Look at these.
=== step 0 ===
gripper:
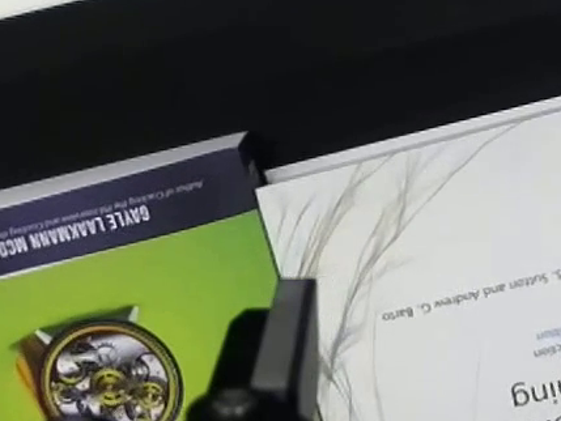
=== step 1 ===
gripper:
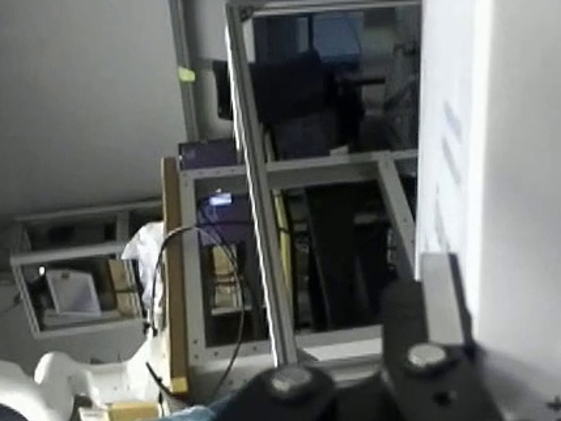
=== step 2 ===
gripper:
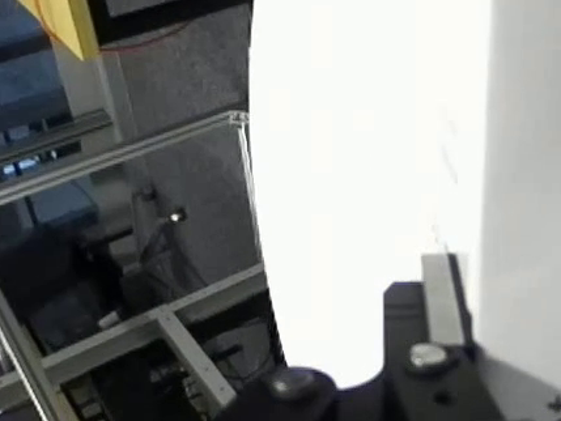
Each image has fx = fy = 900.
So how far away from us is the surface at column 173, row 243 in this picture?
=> Roughly 388.9cm.
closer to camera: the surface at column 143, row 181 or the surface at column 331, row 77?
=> The surface at column 331, row 77.
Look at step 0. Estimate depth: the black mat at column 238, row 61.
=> Roughly 42.9cm.
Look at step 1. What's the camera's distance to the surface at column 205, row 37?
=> Roughly 436.5cm.
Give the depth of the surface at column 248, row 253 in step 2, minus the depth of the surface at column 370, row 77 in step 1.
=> -84.1cm.
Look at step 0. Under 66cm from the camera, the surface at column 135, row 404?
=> Yes.
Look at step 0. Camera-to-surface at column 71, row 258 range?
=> Roughly 40.9cm.
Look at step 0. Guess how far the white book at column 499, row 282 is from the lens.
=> Roughly 40.7cm.
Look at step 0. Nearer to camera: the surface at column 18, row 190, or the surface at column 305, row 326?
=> The surface at column 305, row 326.
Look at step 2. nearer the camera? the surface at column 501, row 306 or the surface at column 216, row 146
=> The surface at column 501, row 306.
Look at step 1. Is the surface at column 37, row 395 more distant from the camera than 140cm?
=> Yes.
